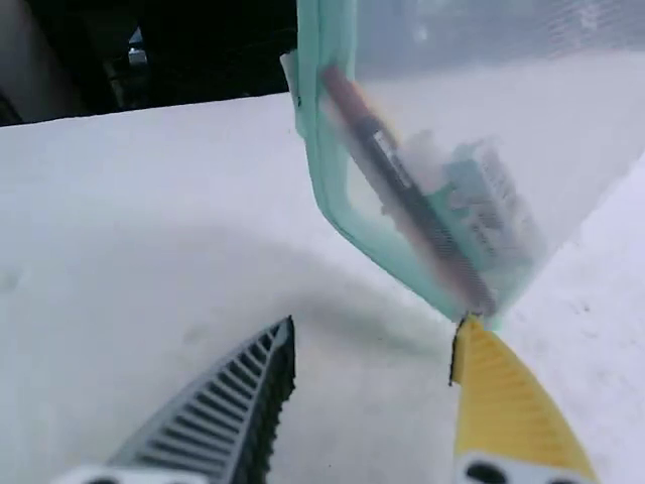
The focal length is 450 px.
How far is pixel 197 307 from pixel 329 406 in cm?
11.1

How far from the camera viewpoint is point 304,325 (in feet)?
0.972

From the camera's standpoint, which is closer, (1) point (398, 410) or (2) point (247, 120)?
(1) point (398, 410)

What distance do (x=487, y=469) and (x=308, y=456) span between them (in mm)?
183

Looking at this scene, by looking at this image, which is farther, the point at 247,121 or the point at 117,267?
the point at 247,121

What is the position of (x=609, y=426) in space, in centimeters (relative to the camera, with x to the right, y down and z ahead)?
(15.9, 10.1, 25.2)

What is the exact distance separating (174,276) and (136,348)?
0.058m

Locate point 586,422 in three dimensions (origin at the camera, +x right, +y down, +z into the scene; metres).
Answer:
(0.147, 0.100, 0.253)

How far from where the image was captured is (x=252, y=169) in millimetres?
405

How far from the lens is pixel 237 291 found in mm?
314

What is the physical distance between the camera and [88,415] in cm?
25.6

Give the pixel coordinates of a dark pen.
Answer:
[403, 193]

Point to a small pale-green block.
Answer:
[484,212]

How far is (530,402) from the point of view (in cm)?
9.2

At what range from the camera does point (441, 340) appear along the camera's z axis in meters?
0.289

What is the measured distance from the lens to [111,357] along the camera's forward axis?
281 millimetres

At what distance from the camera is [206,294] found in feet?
1.027

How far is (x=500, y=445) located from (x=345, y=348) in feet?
0.668

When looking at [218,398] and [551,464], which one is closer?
[551,464]
